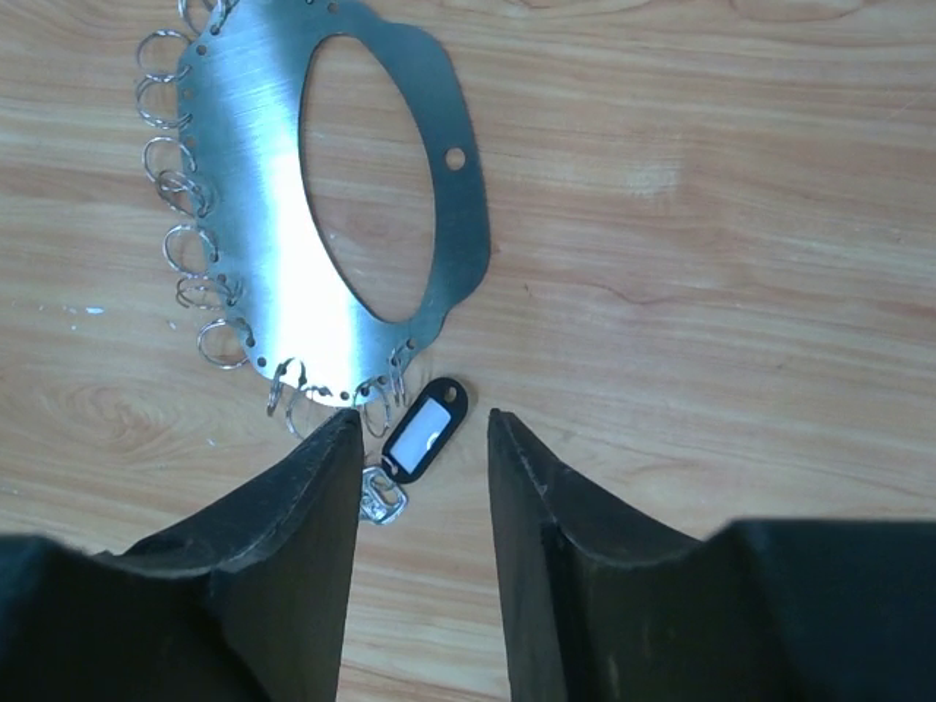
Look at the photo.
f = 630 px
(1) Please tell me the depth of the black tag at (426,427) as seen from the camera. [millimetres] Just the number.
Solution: 253
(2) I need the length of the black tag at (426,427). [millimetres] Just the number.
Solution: 47
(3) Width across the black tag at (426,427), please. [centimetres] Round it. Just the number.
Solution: 2
